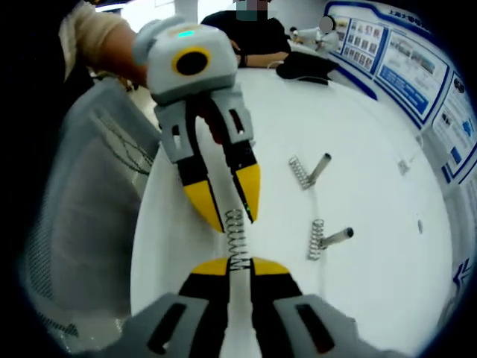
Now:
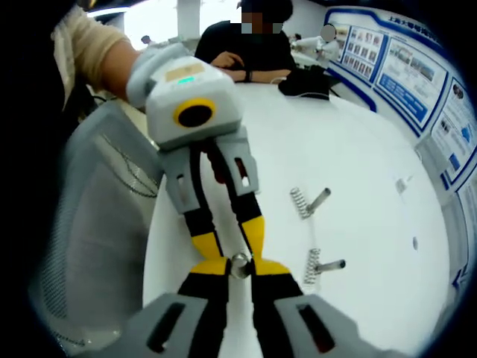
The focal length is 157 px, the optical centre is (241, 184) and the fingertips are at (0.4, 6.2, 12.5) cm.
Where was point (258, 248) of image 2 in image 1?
[254, 200]
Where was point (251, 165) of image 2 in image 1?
[245, 116]
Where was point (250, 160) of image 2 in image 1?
[244, 111]
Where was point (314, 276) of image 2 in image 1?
[318, 251]
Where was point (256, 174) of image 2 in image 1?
[250, 124]
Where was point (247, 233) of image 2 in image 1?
[242, 182]
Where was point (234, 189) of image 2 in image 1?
[228, 138]
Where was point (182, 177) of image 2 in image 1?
[178, 131]
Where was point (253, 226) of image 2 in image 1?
[248, 173]
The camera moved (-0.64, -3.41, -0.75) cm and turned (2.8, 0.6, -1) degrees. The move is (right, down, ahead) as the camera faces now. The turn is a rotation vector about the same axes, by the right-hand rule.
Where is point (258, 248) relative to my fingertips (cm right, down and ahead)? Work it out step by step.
In image 1: (254, 200)
Lens distortion: too large to triangulate
Depth ≈ 13.1 cm
Right of the camera ≈ 1.6 cm
Down from the camera ≈ 5.7 cm
Offset = (right, down, depth) - fingertips = (1.6, 5.7, 13.1) - (0.4, 6.2, 12.5) = (1.2, -0.5, 0.6) cm
Would the fingertips close on that exact spot? maybe
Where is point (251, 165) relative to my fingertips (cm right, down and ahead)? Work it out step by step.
In image 1: (245, 116)
Lens distortion: too large to triangulate
Depth ≈ 13.8 cm
Right of the camera = (x - centre x) × depth / focal length = (251 - 241) × 13.8 / 157 = 0.9 cm
Down from the camera = (y - centre y) × depth / focal length = (165 - 184) × 13.8 / 157 = -1.7 cm
Offset = (right, down, depth) - fingertips = (0.9, -1.7, 13.8) - (0.4, 6.2, 12.5) = (0.5, -7.9, 1.3) cm
Would the fingertips close on that exact spot? no
